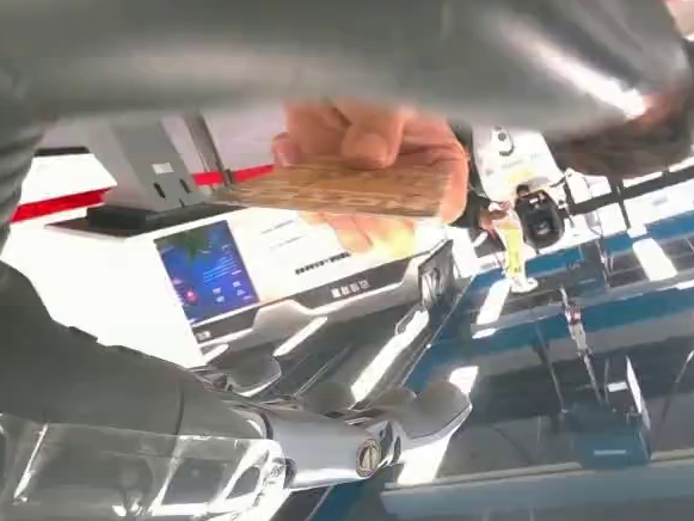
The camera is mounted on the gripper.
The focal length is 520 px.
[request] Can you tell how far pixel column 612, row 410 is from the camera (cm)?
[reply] around 153.9cm
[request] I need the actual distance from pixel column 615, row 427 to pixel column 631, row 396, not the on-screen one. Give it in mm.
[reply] around 108mm
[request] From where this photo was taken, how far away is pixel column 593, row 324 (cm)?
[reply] around 269.3cm
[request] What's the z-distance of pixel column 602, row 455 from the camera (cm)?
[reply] around 157.1cm
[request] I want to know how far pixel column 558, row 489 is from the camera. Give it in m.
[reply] around 1.719m
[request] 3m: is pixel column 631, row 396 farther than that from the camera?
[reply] no
